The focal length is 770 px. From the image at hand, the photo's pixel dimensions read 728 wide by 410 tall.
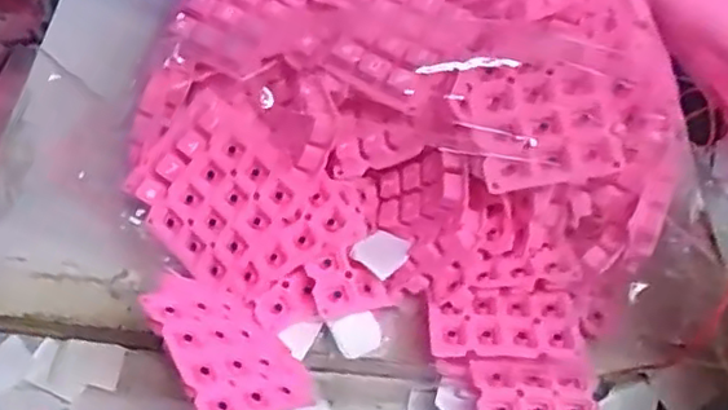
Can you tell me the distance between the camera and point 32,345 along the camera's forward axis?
0.332m

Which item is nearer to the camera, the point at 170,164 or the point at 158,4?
the point at 170,164

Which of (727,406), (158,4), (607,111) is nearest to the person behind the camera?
(607,111)

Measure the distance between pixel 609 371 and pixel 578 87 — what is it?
129mm

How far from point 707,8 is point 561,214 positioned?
0.151 m

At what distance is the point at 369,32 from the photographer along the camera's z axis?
1.087 feet

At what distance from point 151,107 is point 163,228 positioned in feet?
0.173

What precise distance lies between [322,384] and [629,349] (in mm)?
134

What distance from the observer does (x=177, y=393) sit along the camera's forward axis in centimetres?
33.6

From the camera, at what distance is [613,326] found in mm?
358

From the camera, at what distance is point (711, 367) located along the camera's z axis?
14.68 inches

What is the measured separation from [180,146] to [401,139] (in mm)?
96

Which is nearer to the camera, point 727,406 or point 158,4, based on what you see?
point 727,406

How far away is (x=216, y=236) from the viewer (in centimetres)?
32.2

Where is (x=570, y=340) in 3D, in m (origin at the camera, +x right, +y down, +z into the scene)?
(0.082, 0.054, 0.327)

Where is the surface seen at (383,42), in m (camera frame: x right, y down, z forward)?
(0.008, -0.069, 0.329)

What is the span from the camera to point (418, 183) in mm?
353

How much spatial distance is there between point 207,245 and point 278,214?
3.4cm

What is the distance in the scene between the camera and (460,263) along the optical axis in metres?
0.336

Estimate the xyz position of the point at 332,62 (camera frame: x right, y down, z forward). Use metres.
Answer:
(-0.014, -0.062, 0.333)

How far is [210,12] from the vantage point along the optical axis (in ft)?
1.119

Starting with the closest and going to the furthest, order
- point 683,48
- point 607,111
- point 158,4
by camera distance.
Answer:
point 607,111 → point 683,48 → point 158,4

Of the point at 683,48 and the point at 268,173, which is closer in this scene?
the point at 268,173
